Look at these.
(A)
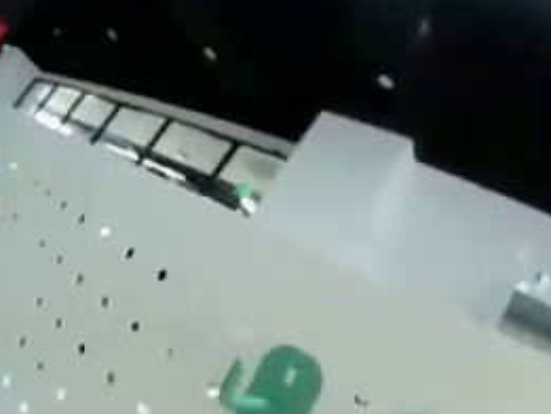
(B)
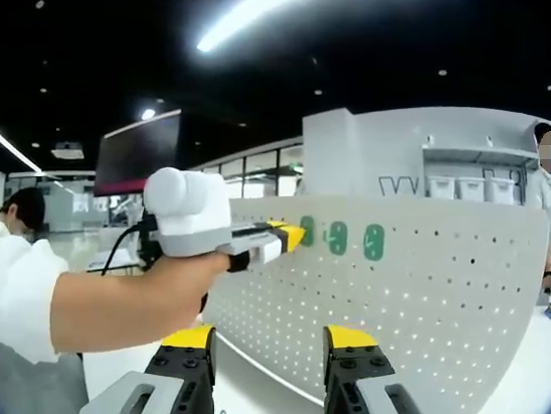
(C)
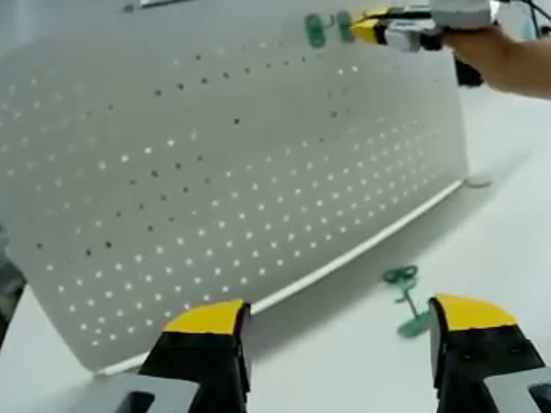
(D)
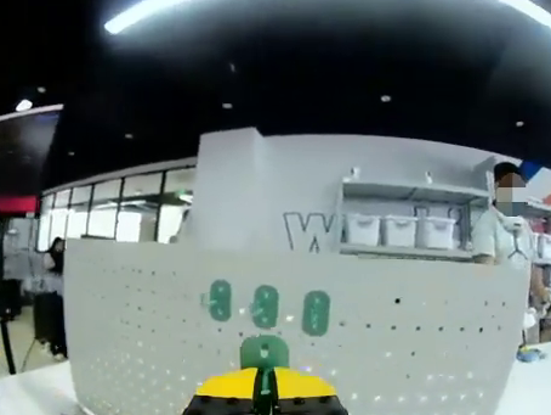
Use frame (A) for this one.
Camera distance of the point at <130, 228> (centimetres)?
21.7
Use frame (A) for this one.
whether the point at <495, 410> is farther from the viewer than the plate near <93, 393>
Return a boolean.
false
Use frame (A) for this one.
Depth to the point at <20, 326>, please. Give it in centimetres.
22.6
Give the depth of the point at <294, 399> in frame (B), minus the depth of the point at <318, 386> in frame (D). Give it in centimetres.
19.8
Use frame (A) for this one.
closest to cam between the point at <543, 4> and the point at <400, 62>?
point at <543, 4>
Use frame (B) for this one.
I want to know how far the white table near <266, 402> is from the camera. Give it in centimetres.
26.8
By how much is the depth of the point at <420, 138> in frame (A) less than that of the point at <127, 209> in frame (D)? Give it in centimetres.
119.4
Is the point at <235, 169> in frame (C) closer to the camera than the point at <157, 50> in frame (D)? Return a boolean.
true
